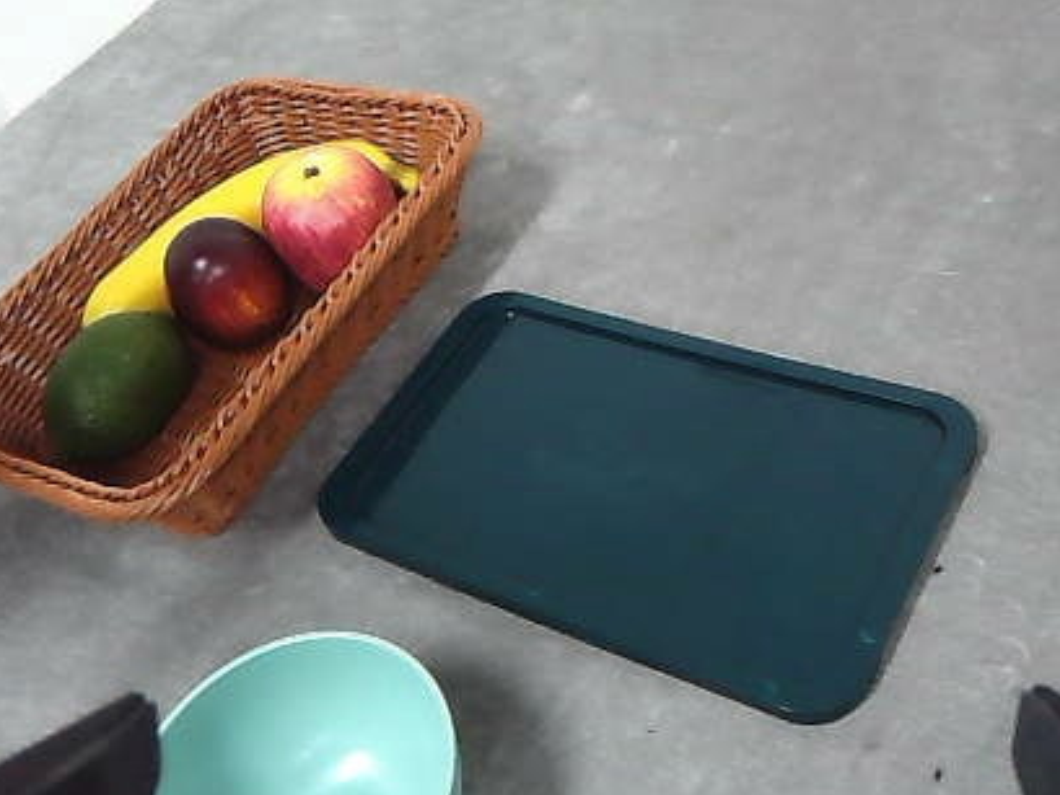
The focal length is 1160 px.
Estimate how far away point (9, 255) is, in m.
0.744
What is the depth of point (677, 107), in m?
0.691
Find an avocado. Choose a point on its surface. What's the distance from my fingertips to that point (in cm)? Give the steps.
Where the fingertips would meet: at (595, 727), depth ≈ 12.3 cm
Avocado: at (115, 384), depth ≈ 55.0 cm
Ahead = object depth − fingertip depth = 55.0 − 12.3 = 42.7 cm
Right of the fingertips ≈ -22.2 cm
Down from the fingertips ≈ -5.9 cm
Total distance = √(ahead² + right² + down²) = √(42.7² + (-22.2)² + (-5.9)²) = 48.5 cm
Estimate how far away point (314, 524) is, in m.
0.544
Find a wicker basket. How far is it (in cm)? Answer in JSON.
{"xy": [9, 361], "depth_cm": 60.6}
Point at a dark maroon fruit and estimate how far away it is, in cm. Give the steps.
Location: (224, 278)
Opposite edges: (179, 320), (274, 248)
Span in the image = √((274 − 179)² + (320 − 248)²) = 119 px
Physical span ≈ 6.0 cm
Distance from the camera = focal length × physical span / span in the image = 1160 × 6.0 / 119 = 58.5 cm
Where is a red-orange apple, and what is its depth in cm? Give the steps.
Location: (327, 216)
Opposite edges: (278, 252), (371, 159)
Span in the image = √((371 − 278)² + (252 − 159)²) = 132 px
Physical span ≈ 6.7 cm
Distance from the camera = focal length × physical span / span in the image = 1160 × 6.7 / 132 = 58.9 cm
